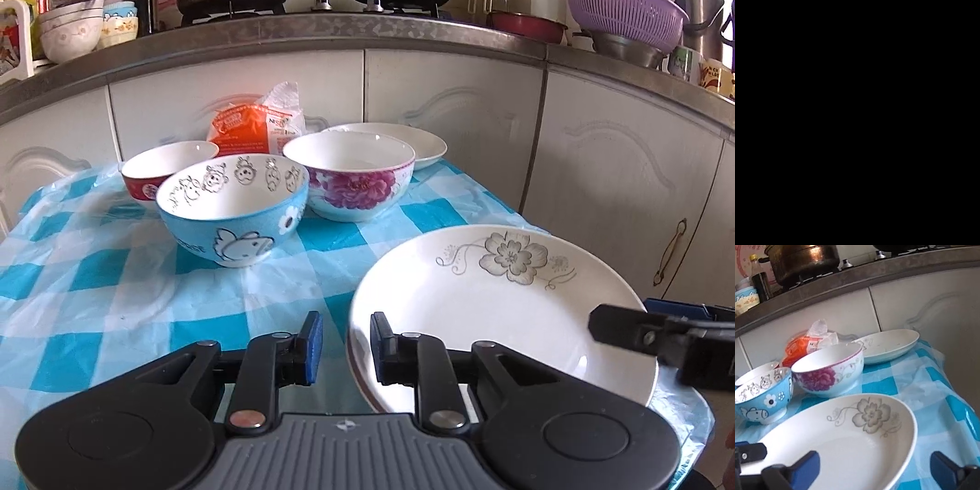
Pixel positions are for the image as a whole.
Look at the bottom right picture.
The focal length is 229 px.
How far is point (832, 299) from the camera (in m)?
0.54
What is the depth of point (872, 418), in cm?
21.0
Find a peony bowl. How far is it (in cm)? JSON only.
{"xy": [829, 373], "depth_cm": 33.1}
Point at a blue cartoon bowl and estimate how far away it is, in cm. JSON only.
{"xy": [762, 400], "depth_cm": 30.1}
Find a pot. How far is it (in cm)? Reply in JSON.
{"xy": [804, 251], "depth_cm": 60.5}
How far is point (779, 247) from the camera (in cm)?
59.1
